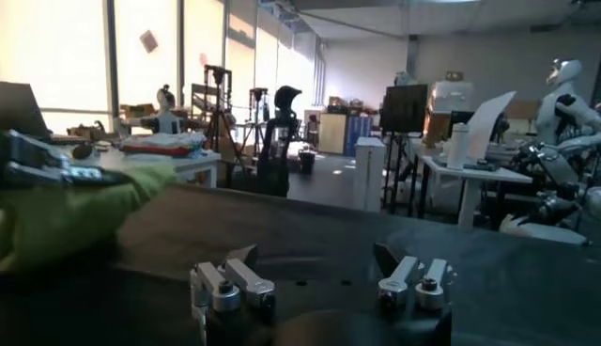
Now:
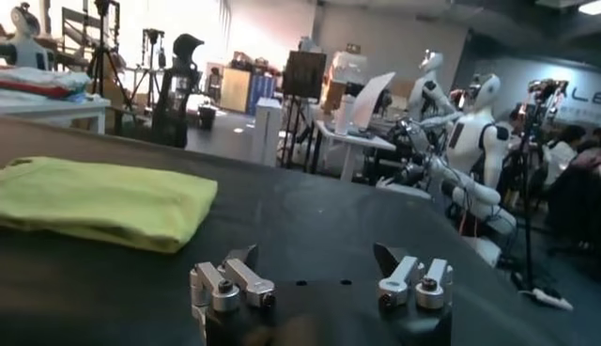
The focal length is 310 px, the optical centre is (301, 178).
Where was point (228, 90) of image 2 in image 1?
[326, 134]
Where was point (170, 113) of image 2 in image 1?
[273, 161]
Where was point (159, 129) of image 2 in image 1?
[263, 176]
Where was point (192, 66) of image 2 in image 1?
[292, 115]
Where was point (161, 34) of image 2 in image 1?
[264, 91]
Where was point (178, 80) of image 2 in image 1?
[280, 130]
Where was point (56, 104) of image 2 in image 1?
[178, 162]
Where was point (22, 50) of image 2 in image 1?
[162, 121]
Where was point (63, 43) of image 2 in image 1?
[191, 112]
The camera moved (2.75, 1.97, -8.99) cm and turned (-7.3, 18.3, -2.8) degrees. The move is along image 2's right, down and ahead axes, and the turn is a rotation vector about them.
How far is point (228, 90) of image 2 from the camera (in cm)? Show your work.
In image 1: (326, 134)
Lens distortion: small
Corrected for the turn = (326, 134) rotated by (7.3, -18.3, 2.8) degrees = (228, 90)
Shift in x = 228 - 228 = 0 px, too small to triangulate
Depth by eye ~ 716.1 cm
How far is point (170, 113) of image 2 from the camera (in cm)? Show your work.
In image 1: (273, 161)
Lens distortion: small
Corrected for the turn = (273, 161) rotated by (7.3, -18.3, 2.8) degrees = (167, 113)
Shift in x = 167 - 170 = -3 px, too small to triangulate
Depth by eye ~ 207.2 cm
